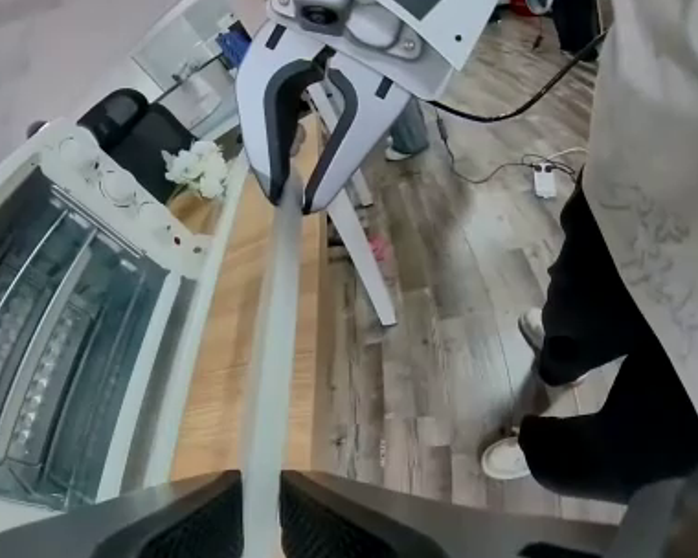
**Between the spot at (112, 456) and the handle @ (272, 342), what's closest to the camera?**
The handle @ (272, 342).

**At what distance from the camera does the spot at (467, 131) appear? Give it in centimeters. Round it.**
Roughly 179 cm.

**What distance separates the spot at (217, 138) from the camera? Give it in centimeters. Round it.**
Roughly 118 cm.

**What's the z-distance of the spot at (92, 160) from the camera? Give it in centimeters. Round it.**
Roughly 23 cm.

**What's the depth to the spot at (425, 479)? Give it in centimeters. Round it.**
Roughly 74 cm.

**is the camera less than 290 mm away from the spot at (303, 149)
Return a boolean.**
False

